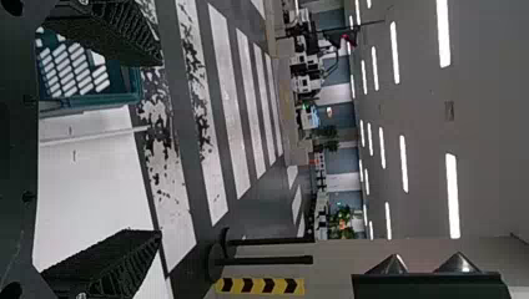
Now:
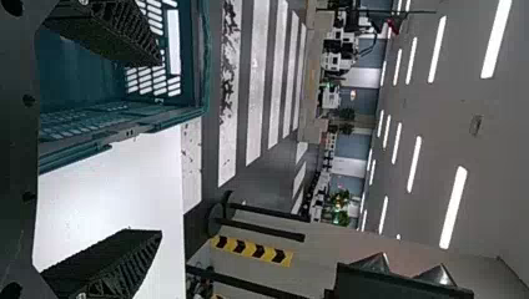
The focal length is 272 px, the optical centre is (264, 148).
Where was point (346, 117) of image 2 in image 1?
[328, 135]
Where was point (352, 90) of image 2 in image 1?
[328, 107]
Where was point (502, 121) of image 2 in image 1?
[472, 101]
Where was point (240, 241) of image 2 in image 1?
[246, 278]
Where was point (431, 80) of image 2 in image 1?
[397, 81]
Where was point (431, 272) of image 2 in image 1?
[449, 262]
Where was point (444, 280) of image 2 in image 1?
[466, 268]
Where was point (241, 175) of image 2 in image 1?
[234, 209]
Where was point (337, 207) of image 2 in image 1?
[341, 225]
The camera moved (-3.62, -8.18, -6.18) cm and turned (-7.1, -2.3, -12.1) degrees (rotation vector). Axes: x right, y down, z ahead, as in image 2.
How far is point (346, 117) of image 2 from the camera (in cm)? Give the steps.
In image 1: (328, 135)
Lens distortion: small
Corrected for the turn = (328, 135) rotated by (7.1, 2.3, 12.1) degrees = (345, 116)
Shift in x = 345 - 346 = -1 px, too small to triangulate
Depth by eye: about 1369.9 cm
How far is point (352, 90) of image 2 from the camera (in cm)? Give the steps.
In image 1: (328, 107)
Lens distortion: small
Corrected for the turn = (328, 107) rotated by (7.1, 2.3, 12.1) degrees = (352, 87)
Shift in y = 87 - 90 = -3 px, too small to triangulate
Depth by eye: about 1350.9 cm
